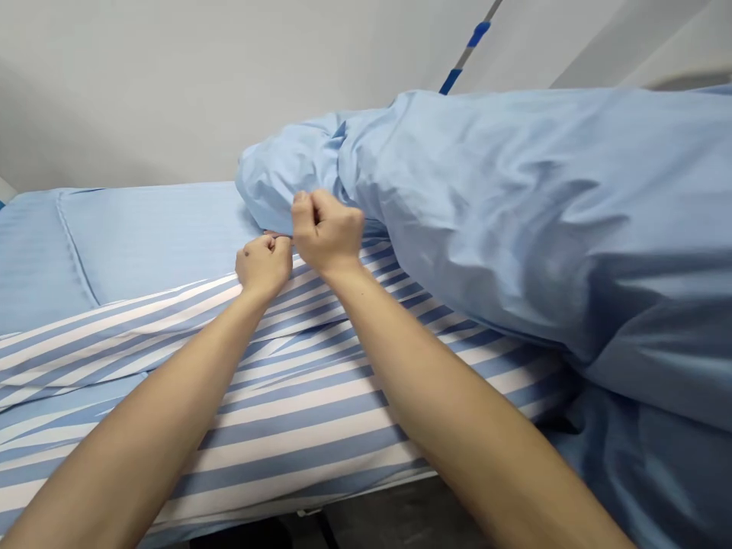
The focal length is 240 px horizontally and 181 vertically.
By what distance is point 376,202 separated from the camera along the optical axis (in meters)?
0.317

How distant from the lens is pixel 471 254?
259 mm

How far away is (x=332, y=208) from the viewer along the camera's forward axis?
21.5 cm

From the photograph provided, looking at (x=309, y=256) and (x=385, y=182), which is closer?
(x=309, y=256)

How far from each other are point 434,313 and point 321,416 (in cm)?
22.0

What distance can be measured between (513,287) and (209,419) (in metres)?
0.273

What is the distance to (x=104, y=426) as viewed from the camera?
0.094 metres

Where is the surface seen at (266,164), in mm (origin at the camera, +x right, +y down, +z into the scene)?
(-161, -256, 381)

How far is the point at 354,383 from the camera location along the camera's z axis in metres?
0.245

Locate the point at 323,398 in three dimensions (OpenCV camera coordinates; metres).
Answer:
(-0.037, 0.149, 0.222)

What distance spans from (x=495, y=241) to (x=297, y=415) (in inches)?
9.93

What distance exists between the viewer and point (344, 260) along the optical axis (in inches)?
9.26

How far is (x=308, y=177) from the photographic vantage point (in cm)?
36.6

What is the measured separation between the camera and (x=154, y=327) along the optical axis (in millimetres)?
216

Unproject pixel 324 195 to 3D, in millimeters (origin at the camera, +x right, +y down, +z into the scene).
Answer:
(-35, -95, 221)

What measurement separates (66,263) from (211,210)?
355 millimetres

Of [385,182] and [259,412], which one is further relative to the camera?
[385,182]

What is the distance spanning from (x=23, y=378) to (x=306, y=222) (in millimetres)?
400

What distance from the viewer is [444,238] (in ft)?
0.877

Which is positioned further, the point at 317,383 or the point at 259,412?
the point at 317,383

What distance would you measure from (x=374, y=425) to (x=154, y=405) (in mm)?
180
